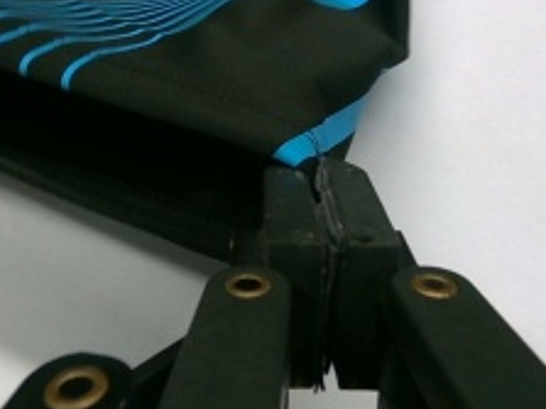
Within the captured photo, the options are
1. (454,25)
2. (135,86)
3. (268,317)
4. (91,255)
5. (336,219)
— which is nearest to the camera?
(268,317)

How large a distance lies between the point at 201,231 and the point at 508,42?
0.174 meters

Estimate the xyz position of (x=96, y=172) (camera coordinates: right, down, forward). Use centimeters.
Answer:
(-5.4, -1.0, 16.3)

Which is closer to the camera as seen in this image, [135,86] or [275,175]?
[275,175]

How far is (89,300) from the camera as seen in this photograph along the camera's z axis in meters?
0.157

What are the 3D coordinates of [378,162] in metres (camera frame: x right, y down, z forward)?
(0.038, -0.015, 0.194)

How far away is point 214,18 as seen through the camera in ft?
0.592

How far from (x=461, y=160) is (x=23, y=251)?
6.06 inches

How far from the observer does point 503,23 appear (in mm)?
245

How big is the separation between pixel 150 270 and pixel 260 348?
0.110 metres

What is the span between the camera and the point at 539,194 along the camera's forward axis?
19.3 cm

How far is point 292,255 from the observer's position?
0.254ft

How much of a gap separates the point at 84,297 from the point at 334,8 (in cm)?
13.4

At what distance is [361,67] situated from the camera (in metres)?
0.166

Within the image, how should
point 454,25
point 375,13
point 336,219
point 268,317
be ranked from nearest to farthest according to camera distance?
point 268,317
point 336,219
point 375,13
point 454,25

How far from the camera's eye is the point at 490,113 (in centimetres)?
21.2

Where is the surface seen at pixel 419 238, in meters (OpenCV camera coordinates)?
(0.049, 0.011, 0.178)

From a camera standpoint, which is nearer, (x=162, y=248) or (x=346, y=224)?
(x=346, y=224)

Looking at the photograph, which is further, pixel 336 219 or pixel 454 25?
pixel 454 25

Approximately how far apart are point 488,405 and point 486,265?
0.440 feet

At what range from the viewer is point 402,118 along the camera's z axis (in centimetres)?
20.7

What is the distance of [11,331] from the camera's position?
0.493ft

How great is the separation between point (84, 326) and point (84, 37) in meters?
0.085
